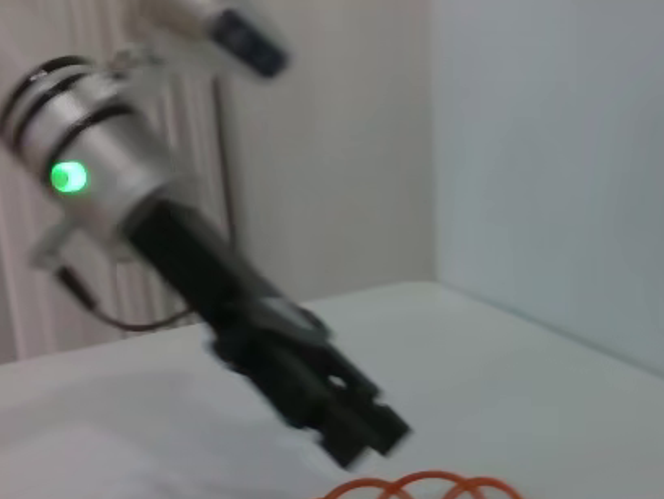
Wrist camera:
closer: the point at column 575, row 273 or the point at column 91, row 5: The point at column 575, row 273
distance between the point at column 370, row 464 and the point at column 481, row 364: 16.3 cm
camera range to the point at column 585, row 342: 69.9 cm
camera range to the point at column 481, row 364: 67.7 cm
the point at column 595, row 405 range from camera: 59.2 cm
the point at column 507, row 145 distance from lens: 75.1 cm
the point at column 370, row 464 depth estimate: 54.2 cm
